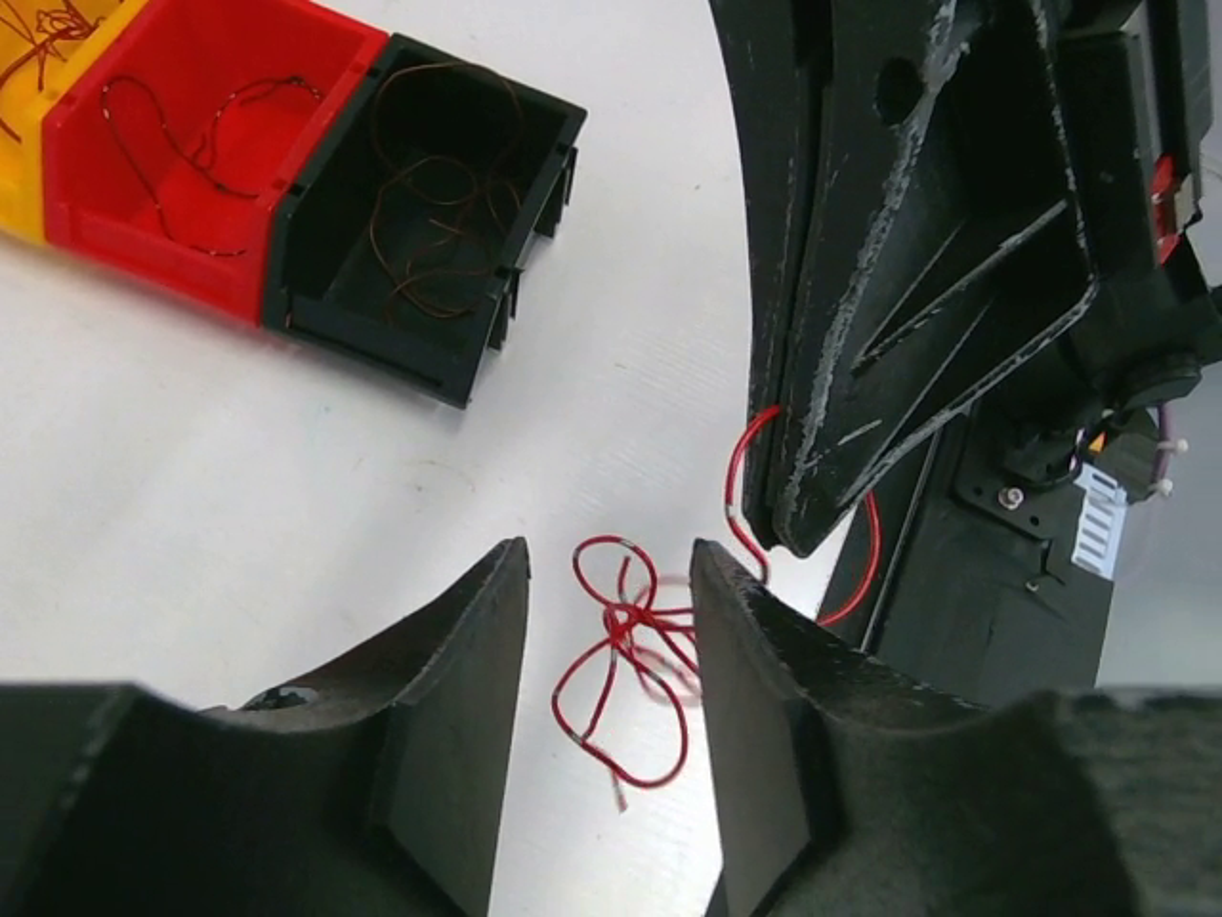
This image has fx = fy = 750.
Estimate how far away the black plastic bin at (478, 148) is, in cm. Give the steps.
True size ~ 17.8 cm
Opposite edges: (359, 357), (481, 68)
Size in pixels = sqrt((481 - 359)**2 + (357 - 68)**2) = 314 px
Distance from the camera = focal length * true size / size in pixels = 750 * 17.8 / 314 = 42.5 cm
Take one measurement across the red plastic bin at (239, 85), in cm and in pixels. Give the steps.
True size ~ 11.9 cm
Opposite edges: (84, 76), (295, 173)
Size in pixels = sqrt((295 - 84)**2 + (173 - 76)**2) = 232 px
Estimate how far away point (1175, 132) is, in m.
0.130
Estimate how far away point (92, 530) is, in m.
0.378
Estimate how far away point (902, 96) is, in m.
0.115
